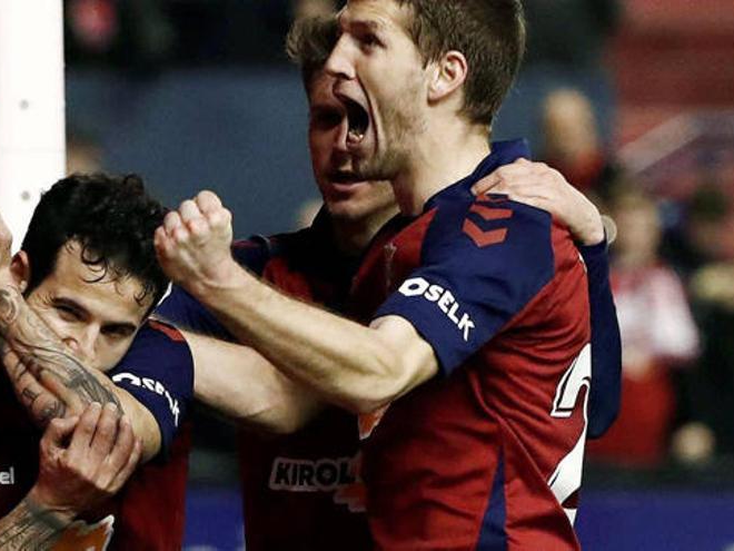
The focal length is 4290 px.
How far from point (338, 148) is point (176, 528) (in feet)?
3.97

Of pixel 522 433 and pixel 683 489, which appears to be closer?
pixel 522 433

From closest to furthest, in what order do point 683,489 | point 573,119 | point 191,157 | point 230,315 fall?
1. point 230,315
2. point 683,489
3. point 573,119
4. point 191,157

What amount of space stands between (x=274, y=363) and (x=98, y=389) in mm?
642

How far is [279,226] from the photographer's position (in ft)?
76.3

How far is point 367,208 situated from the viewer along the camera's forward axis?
10.1m

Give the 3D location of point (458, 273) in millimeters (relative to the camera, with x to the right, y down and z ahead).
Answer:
(177, -4, 8296)

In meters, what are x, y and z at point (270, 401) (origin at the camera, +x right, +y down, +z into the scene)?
(-0.21, 0.28, 9.46)

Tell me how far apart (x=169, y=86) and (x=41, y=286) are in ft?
51.1

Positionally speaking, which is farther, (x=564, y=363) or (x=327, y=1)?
(x=327, y=1)

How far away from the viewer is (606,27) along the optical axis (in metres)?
26.9

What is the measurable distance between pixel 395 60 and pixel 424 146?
0.67ft

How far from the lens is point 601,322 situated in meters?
9.51

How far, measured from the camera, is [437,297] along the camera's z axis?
821cm

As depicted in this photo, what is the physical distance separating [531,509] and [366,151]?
884 mm

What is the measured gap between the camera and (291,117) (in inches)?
949

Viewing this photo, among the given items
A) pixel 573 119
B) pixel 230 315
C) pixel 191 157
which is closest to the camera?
pixel 230 315

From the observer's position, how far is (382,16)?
8.88m

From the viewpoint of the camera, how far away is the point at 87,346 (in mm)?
8729

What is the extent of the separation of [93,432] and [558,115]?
12.4 m

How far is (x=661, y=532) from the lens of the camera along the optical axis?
1675cm

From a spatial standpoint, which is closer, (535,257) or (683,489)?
(535,257)

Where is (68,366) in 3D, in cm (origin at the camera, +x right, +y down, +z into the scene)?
(-59, 18, 846)
